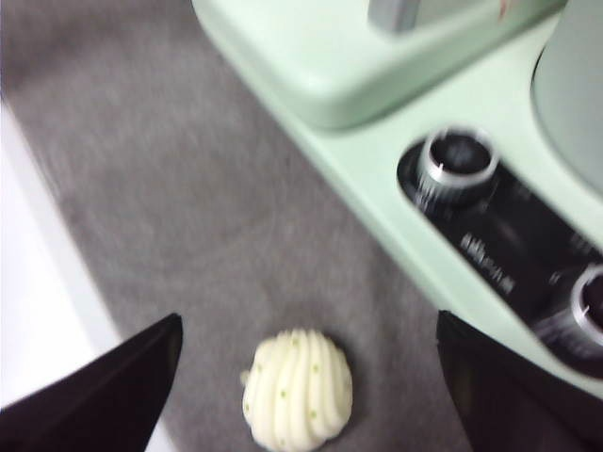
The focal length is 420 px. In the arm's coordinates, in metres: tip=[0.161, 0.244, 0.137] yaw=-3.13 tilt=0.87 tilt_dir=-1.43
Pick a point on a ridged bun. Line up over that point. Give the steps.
Ridged bun: pixel (297, 386)
Where the gripper would land: (335, 375)
Offset right in the picture ≈ -0.018 m
Offset up in the picture ≈ -0.006 m
Picture right, in the arm's axes = (cos(yaw), sin(yaw)) = (cos(-3.13), sin(-3.13)) = (-1.000, -0.012)
Picture up, in the arm's axes = (-sin(yaw), cos(yaw)) = (0.012, -1.000)
Move = offset right · picture right + offset up · picture up = -0.018 · (-1.000, -0.012) + (-0.006) · (0.012, -1.000) = (0.018, 0.006) m
Target = tip + move = (0.161, 0.244) + (0.018, 0.006) = (0.179, 0.250) m
Length of the move = √(0.018² + 0.006²) = 0.019 m
Lined up before moving (within 0.02 m)? 0.019 < 0.02, so yes
